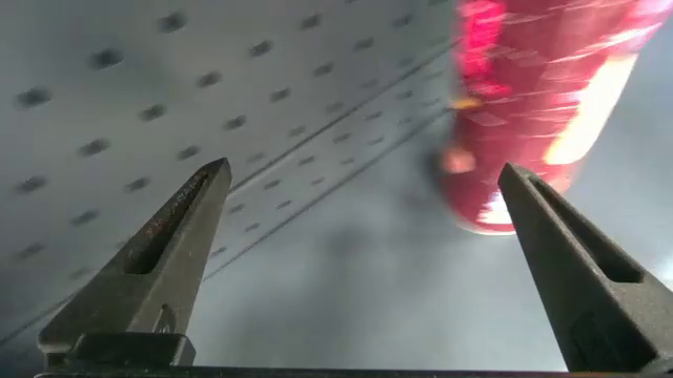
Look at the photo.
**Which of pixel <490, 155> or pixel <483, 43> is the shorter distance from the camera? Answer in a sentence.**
Pixel <483, 43> is nearer the lens.

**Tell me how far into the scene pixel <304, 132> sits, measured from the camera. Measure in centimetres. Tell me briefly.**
Looks like 18.1 cm.

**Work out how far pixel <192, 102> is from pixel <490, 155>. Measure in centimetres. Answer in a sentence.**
I get 13.5 cm.

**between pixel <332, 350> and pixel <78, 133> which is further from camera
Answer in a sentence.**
It's pixel <332, 350>.

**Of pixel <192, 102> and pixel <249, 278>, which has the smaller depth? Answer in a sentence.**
Pixel <192, 102> is nearer.

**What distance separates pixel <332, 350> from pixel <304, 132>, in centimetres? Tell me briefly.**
~12.0 cm

